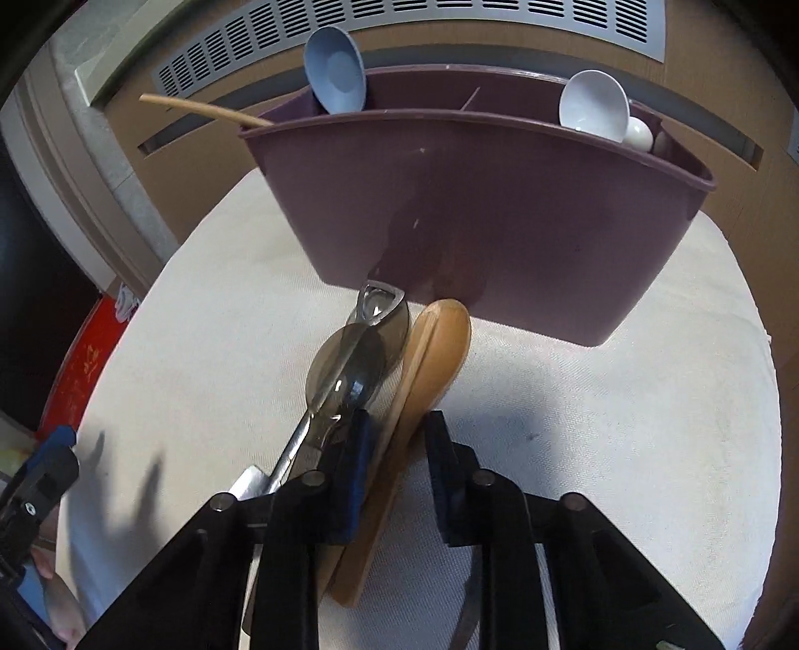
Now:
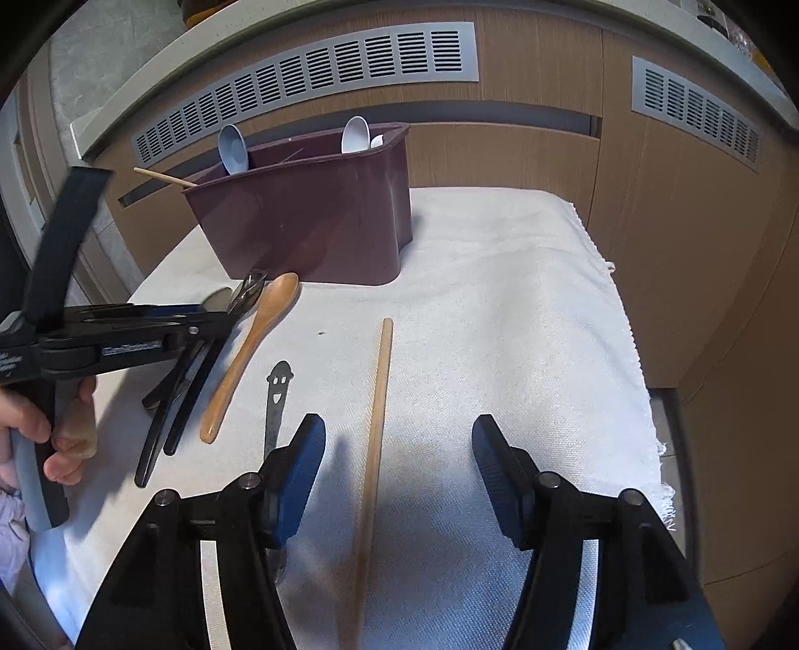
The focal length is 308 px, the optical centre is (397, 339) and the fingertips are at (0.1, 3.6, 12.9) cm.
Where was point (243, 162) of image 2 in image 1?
[354, 92]
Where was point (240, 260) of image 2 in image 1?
[344, 256]
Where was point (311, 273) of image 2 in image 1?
[475, 304]
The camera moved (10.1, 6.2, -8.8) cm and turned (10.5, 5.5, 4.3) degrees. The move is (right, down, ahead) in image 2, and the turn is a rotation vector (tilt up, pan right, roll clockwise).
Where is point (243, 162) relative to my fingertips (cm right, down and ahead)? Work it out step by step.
Same point in image 1: (354, 92)
Lens distortion: too large to triangulate
Estimated depth ≈ 22.5 cm
Right of the camera ≈ -14.3 cm
Down from the camera ≈ -16.4 cm
Offset = (right, down, depth) - fingertips = (-14.3, -16.4, 22.5) - (0.1, 3.6, 12.9) = (-14.4, -20.0, 9.6) cm
Between the fingers? no
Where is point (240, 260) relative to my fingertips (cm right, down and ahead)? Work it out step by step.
Same point in image 1: (344, 256)
Lens distortion: too large to triangulate
Estimated depth ≈ 23.9 cm
Right of the camera ≈ -13.8 cm
Down from the camera ≈ -6.9 cm
Offset = (right, down, depth) - fingertips = (-13.8, -6.9, 23.9) - (0.1, 3.6, 12.9) = (-13.9, -10.5, 11.0) cm
Between the fingers? no
